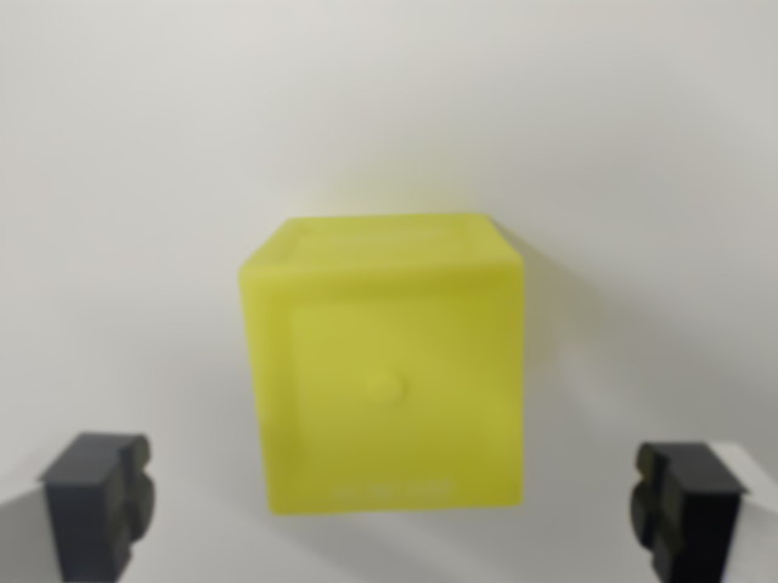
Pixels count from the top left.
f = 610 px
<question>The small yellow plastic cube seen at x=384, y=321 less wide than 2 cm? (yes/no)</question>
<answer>no</answer>
